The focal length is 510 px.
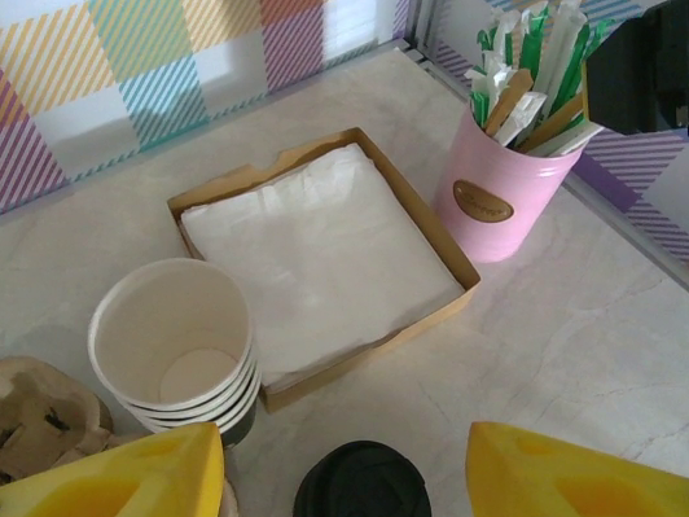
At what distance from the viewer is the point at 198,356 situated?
14.66 inches

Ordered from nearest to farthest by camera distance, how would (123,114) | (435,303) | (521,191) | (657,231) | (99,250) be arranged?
(521,191), (435,303), (99,250), (123,114), (657,231)

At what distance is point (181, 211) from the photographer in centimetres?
48.1

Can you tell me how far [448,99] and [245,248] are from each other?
348 millimetres

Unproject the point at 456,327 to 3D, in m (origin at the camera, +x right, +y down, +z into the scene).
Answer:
(0.106, 0.065, 0.483)

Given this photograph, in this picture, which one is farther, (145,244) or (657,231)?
(657,231)

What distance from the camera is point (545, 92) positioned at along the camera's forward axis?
436 millimetres

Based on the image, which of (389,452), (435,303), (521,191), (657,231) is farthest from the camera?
(657,231)

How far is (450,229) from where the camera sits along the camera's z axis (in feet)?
1.65

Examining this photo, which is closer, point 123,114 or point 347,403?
point 347,403

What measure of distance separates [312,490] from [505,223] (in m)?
0.28

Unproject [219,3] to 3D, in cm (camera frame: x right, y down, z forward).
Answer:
(-13.0, -26.6, 52.5)

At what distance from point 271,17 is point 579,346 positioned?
0.48 meters

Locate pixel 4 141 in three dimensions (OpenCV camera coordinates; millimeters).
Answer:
(-328, -112, 483)

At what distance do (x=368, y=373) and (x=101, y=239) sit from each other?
29.7cm

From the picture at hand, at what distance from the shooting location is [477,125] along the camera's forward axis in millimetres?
404

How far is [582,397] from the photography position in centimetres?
45.6

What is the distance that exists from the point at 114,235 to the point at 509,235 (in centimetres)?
39.0

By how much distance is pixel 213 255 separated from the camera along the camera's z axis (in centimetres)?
46.1

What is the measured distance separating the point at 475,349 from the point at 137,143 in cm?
43.5

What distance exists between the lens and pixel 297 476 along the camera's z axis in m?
0.40

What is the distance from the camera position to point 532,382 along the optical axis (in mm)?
459

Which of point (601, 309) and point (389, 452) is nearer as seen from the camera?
point (389, 452)
